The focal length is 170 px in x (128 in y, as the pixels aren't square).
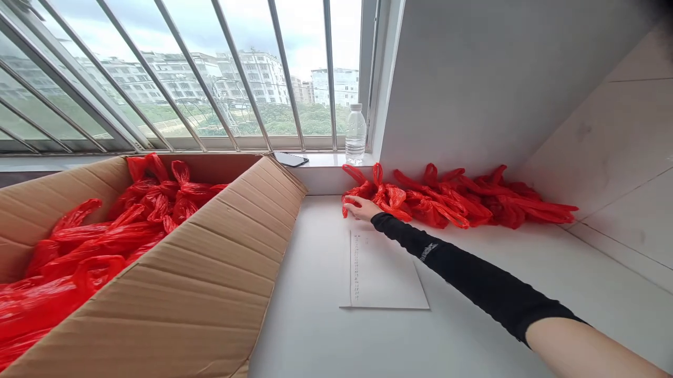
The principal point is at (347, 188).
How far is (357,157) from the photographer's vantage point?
56.5 cm

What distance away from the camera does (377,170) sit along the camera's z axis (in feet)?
1.820

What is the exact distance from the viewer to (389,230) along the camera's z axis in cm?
34.6

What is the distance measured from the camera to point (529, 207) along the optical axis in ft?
1.464

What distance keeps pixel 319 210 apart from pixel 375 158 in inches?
12.73

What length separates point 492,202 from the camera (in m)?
0.540

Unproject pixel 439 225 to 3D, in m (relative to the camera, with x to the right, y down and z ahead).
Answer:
(0.267, 0.141, 0.481)

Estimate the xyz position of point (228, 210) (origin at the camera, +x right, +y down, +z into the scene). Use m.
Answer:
(-0.199, 0.049, 0.279)

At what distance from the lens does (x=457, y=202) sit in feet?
1.533

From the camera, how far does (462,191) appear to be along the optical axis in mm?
581

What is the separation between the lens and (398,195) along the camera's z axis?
1.578 ft

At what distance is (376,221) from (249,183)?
0.292 m

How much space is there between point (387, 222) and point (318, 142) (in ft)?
1.915

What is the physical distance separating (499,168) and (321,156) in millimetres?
666

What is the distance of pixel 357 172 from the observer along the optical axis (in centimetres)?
55.3

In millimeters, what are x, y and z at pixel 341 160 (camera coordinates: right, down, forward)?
(-25, -166, 723)
